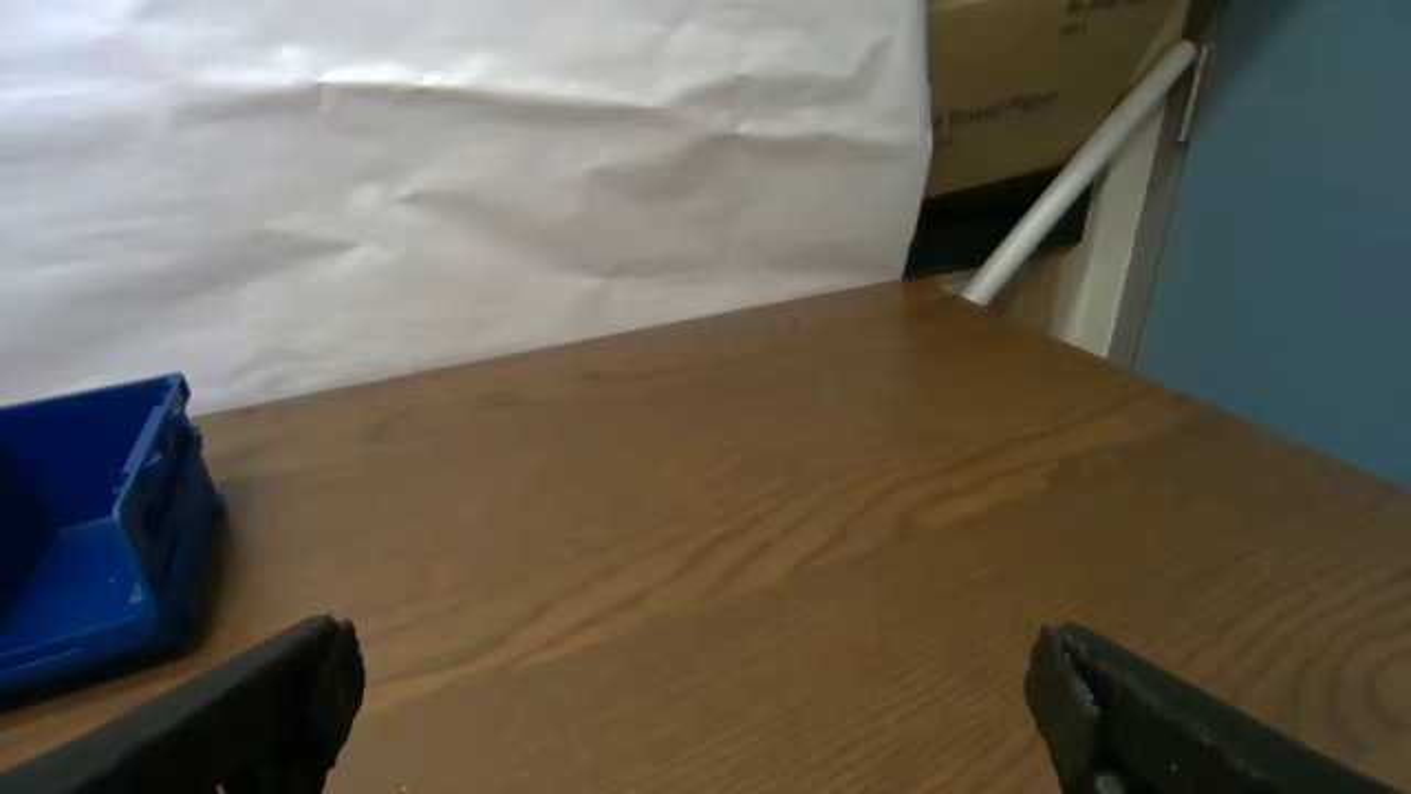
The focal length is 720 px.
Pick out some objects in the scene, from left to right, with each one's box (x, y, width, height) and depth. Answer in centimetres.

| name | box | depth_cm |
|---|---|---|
| blue plastic bin | [0, 375, 223, 326] | 40.5 |
| white paper sheet | [0, 0, 928, 410] | 48.6 |
| cardboard box | [926, 0, 262, 196] | 69.2 |

